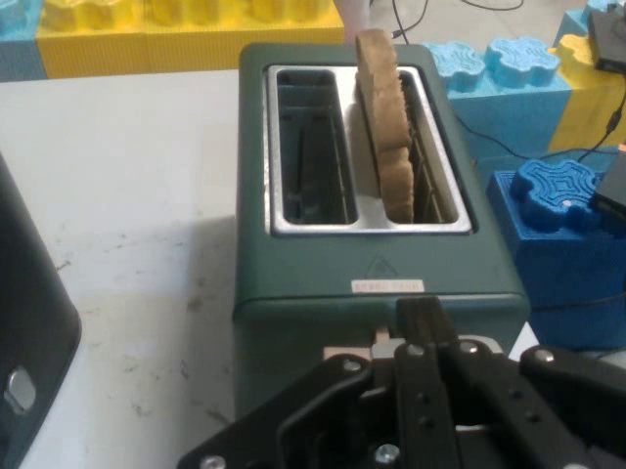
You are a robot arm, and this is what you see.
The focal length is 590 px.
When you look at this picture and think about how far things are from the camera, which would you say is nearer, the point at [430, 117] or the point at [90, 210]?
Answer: the point at [430, 117]
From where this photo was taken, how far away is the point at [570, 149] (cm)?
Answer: 122.1 centimetres
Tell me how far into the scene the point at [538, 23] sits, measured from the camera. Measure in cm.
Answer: 211.3 centimetres
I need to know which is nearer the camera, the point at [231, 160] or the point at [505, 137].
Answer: the point at [231, 160]
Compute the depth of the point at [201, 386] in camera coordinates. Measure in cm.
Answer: 38.0 centimetres
